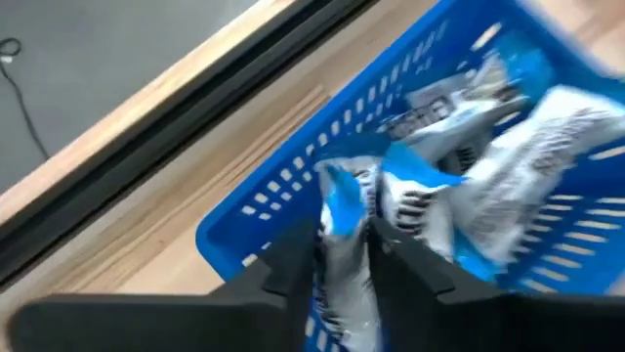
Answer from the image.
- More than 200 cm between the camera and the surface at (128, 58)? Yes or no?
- no
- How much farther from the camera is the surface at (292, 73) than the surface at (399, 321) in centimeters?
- 10.0 cm
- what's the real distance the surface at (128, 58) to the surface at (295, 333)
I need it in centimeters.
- 130.8 cm
